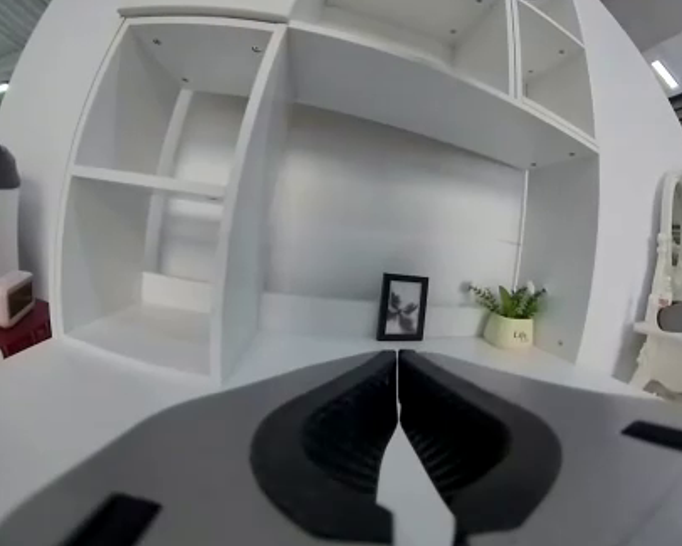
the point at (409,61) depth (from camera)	11.2 in
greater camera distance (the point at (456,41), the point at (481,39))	The point at (456,41)
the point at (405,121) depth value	19.3 in
